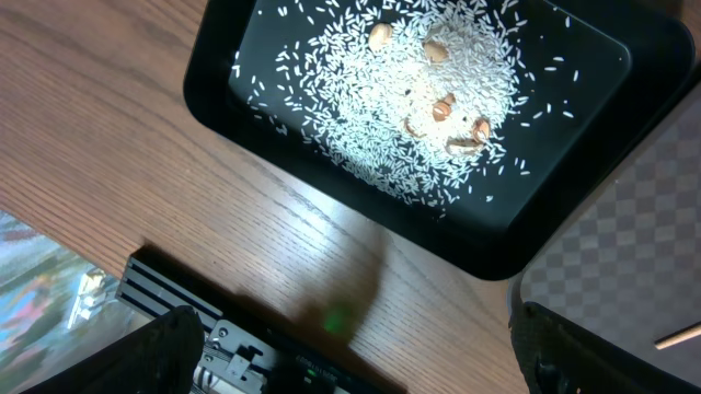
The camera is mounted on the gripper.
So which is further, the spot at (79,78) or the spot at (107,248)?
Options: the spot at (107,248) | the spot at (79,78)
the spot at (107,248)
Measure how far the spot at (39,71) and the spot at (515,282) are from each other.
Options: 79.8 cm | 13.7 cm | 44.3 cm | 24.6 cm
44.3 cm
How far from the spot at (79,78) is the spot at (107,248)?
Options: 52.2 cm | 9.4 cm | 16.7 cm | 29.5 cm
16.7 cm
What's the length of the vector from the spot at (652,355) to the spot at (311,274)?
Options: 48.6 cm | 133.3 cm | 80.5 cm | 29.4 cm
29.4 cm
Estimate depth: the spot at (432,101).
Options: 5.7 cm | 52.9 cm | 25.2 cm | 12.0 cm
25.2 cm
Could you estimate how far the spot at (652,355) is from the camera?
Options: 14.1 cm | 29.1 cm
29.1 cm
